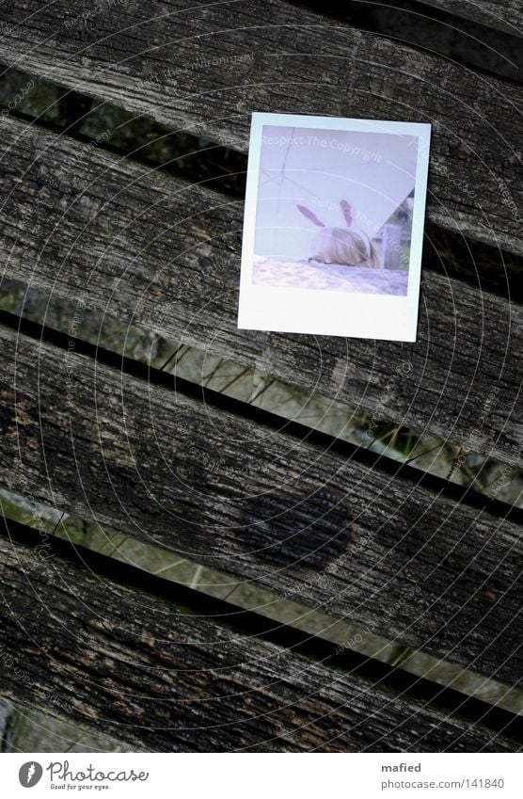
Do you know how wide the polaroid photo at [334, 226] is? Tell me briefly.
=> Just about 88 mm.
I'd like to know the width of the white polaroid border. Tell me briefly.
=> Probably around 88 mm.
